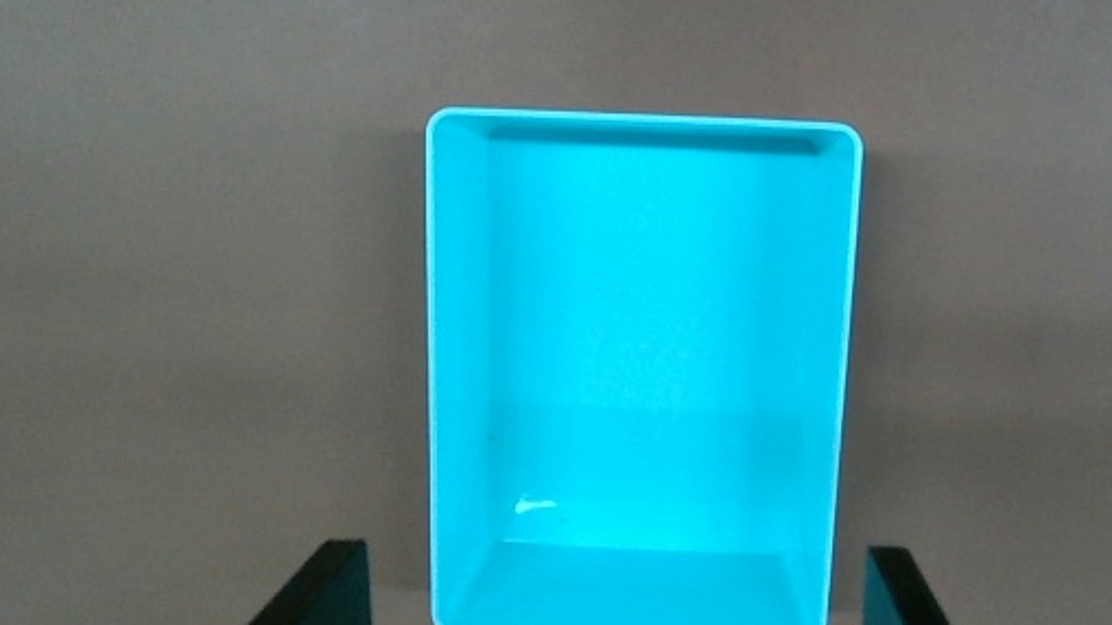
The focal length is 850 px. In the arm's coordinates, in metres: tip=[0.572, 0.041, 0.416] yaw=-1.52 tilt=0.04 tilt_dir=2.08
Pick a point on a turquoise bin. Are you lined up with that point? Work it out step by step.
Turquoise bin: at (643, 274)
Spot straight below the gripper: (679, 267)
Gap right in the picture ≈ -0.023 m
Gap up in the picture ≈ -0.005 m
Picture right, in the arm's axes = (cos(yaw), sin(yaw)) = (cos(-1.52), sin(-1.52)) = (0.051, -0.999)
Picture up, in the arm's axes = (-sin(yaw), cos(yaw)) = (0.999, 0.051)
Move = gap right × picture right + gap up × picture up = -0.023 × (0.051, -0.999) + (-0.005) × (0.999, 0.051) = (-0.006, 0.023) m
Target = tip + move = (0.572, 0.041) + (-0.006, 0.023) = (0.566, 0.064) m
Distance to move = √((-0.006)² + 0.023²) = 0.024 m
Lined up (within 0.02 m)? 0.024 ≥ 0.02, so no
